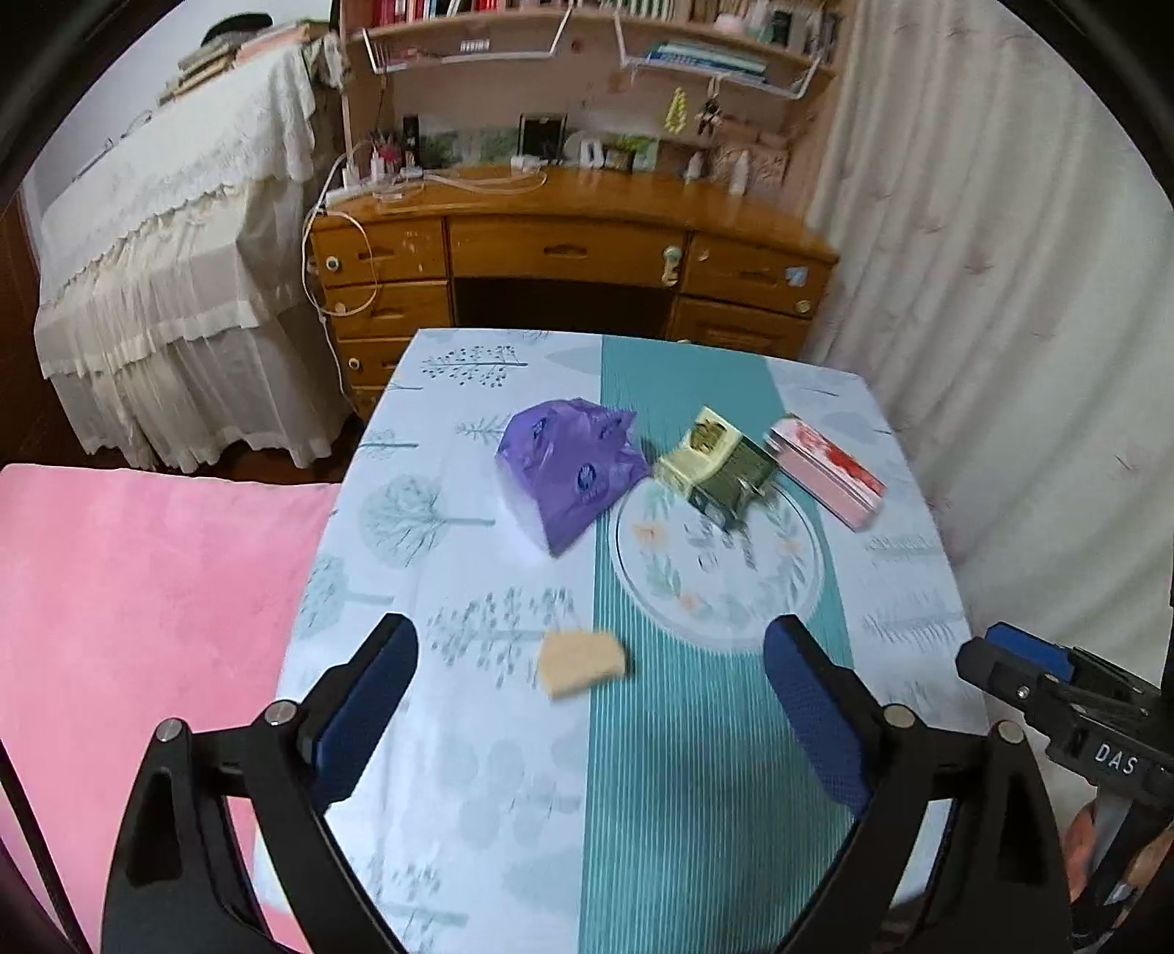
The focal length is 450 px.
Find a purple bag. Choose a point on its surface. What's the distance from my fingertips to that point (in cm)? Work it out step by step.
Where the fingertips would meet: at (584, 615), depth ≈ 13.1 cm
Purple bag: at (569, 470), depth ≈ 36.0 cm
Forward = object depth − fingertip depth = 36.0 − 13.1 = 22.9 cm
Right of the fingertips ≈ -1.3 cm
Down from the fingertips ≈ -5.6 cm
Total distance = √(forward² + right² + down²) = √(22.9² + (-1.3)² + (-5.6)²) = 23.6 cm
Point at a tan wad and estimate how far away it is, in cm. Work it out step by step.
Location: (579, 662)
Edges: (537, 668), (626, 654)
Size in the image = √((626 − 537)² + (668 − 654)²) = 90 px
Physical size ≈ 6.2 cm
Distance from the camera = focal length × physical size / size in the image = 450 × 6.2 / 90 = 31.0 cm
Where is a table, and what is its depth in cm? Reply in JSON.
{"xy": [478, 807], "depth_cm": 24.7}
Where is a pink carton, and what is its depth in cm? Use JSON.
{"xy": [825, 470], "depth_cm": 40.5}
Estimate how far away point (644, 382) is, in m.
0.52
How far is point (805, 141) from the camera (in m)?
0.81
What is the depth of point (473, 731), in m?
0.28
